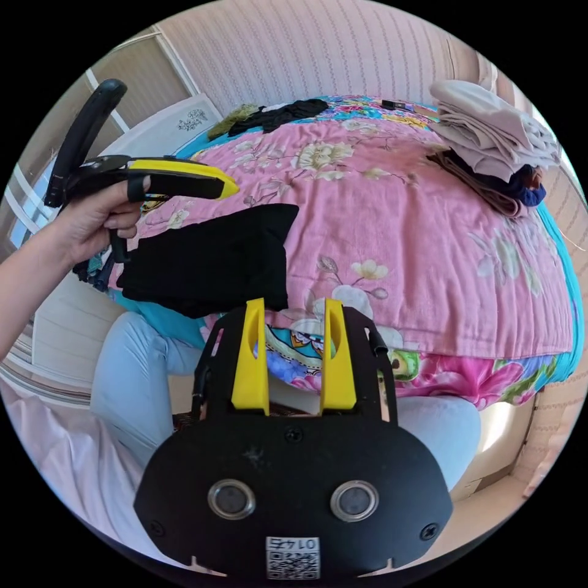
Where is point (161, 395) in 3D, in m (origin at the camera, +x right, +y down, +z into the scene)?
(-0.327, 0.235, 0.305)

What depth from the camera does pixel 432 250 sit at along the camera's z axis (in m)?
0.192

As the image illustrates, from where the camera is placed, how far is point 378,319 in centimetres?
19.7

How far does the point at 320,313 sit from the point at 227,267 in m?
0.144

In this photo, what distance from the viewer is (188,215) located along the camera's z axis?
398mm

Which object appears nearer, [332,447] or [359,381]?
[332,447]

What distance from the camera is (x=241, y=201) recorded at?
1.156 feet

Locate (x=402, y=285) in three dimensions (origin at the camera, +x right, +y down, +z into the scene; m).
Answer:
(0.142, -0.020, 0.196)

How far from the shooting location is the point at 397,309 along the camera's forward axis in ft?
0.629

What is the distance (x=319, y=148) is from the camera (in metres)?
0.392

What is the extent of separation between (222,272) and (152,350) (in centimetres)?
38.6

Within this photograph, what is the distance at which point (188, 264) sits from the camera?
26.2 centimetres

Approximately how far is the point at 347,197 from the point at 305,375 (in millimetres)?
315

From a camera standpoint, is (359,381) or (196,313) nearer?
(359,381)

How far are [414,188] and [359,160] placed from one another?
0.166 m

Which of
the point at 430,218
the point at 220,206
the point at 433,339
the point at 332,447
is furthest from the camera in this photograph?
the point at 220,206

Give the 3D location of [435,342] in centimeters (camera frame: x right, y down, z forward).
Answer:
(18.1, 5.4, 17.1)

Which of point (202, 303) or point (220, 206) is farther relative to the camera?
point (220, 206)

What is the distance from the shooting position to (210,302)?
22.8 cm

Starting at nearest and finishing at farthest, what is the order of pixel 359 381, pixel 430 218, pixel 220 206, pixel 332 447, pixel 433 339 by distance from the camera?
pixel 332 447
pixel 359 381
pixel 433 339
pixel 430 218
pixel 220 206

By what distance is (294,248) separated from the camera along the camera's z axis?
25.9 cm

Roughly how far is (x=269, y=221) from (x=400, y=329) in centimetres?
23.3

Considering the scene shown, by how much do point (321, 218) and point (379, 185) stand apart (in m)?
0.143
